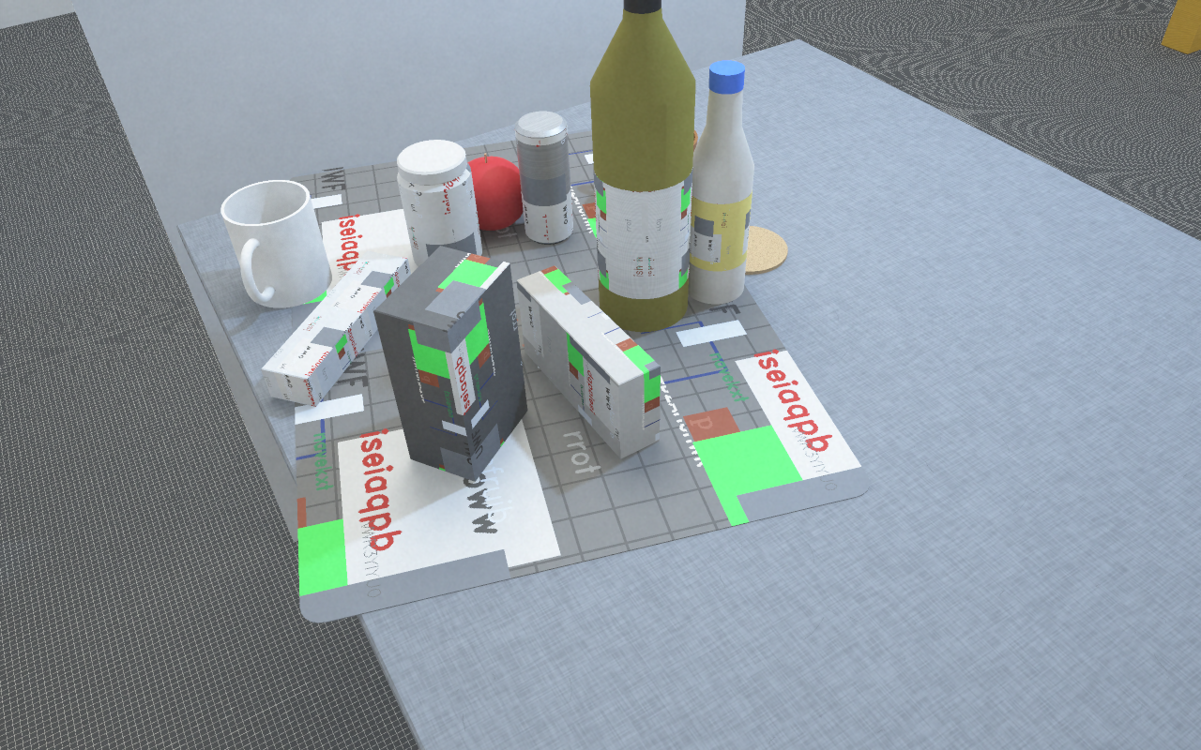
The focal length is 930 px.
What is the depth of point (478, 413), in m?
0.73
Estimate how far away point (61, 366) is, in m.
2.04
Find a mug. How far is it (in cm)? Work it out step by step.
Position in the image: (277, 246)
Edge pixels: (259, 182), (294, 305)
Span in pixels = √((294 - 259)² + (305 - 182)²) = 128 px
Real span ≈ 13.1 cm
Depth = focal length × real span / span in pixels = 930 × 13.1 / 128 = 95.2 cm
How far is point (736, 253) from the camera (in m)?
0.89
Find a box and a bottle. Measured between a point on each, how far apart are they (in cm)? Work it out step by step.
Box: at (590, 361), depth ≈ 74.5 cm
Bottle: at (721, 192), depth ≈ 83.8 cm
Offset across the image ≈ 19.3 cm
Depth offset = 83.8 - 74.5 = 9.3 cm
Straight-line distance = √(offset across the image² + depth offset²) = √(19.3² + 9.3²) = 21.4 cm
